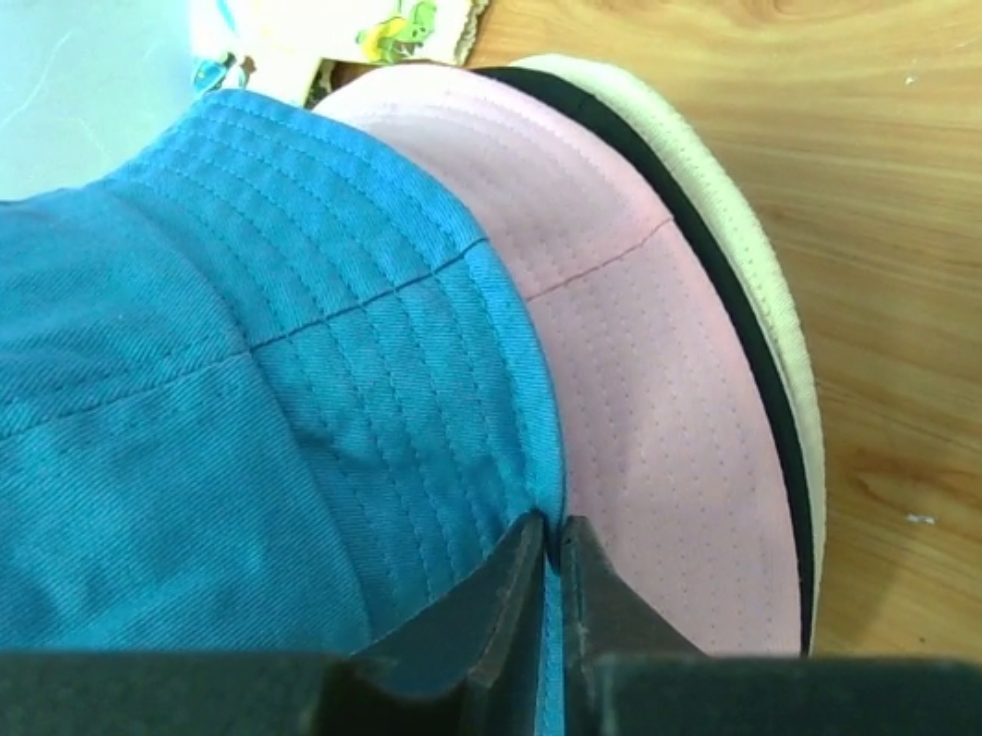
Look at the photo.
From which side should air be blown at the blue hat at [204, 370] to move it away from the photo's middle, left or right?
A. right
B. left
Answer:
A
From the camera's view, does putting your hand on the left side of the pink brim at [646, 370] and pushing move the pink brim at [646, 370] toward the blue hat at [204, 370]?
A. yes
B. no
Answer:
B
